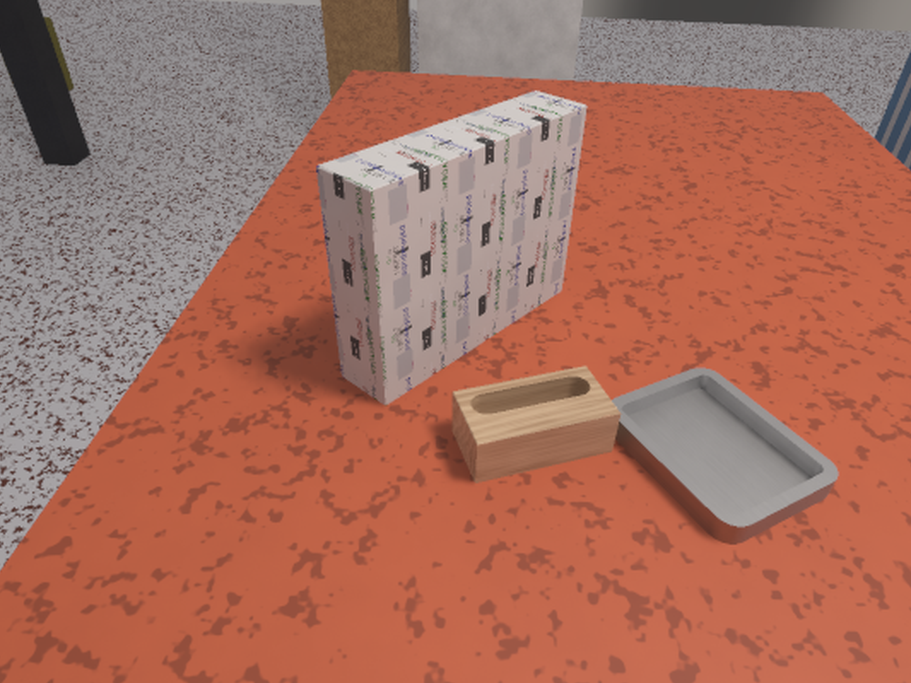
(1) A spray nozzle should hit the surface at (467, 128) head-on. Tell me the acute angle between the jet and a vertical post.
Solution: 0°
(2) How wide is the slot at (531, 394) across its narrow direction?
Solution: 1.7 centimetres
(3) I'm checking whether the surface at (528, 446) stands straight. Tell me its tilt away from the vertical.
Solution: 0°
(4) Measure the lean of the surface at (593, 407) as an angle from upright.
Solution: 90°
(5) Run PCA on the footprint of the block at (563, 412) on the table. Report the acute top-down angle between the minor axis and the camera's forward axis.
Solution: 17°
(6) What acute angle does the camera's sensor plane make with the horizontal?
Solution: 53°
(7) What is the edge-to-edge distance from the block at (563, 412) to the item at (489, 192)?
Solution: 4.2 centimetres
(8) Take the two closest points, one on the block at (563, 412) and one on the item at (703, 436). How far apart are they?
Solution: 0.5 centimetres
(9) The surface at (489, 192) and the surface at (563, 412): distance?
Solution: 13.4 centimetres
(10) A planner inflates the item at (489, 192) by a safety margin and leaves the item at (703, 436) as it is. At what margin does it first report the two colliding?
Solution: 10.3 centimetres
